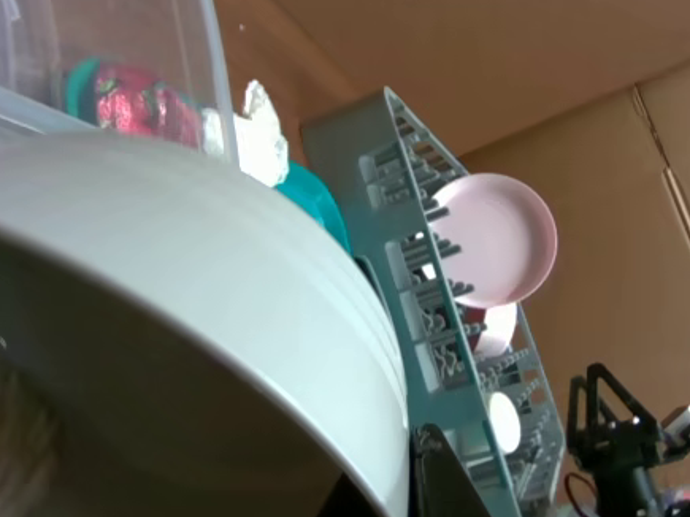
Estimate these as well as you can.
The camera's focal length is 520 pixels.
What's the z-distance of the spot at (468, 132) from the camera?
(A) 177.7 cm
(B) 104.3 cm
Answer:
(B)
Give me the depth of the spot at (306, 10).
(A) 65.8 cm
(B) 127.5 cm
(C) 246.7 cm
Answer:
(A)
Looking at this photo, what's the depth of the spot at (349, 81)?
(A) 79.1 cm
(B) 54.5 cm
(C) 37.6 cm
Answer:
(A)
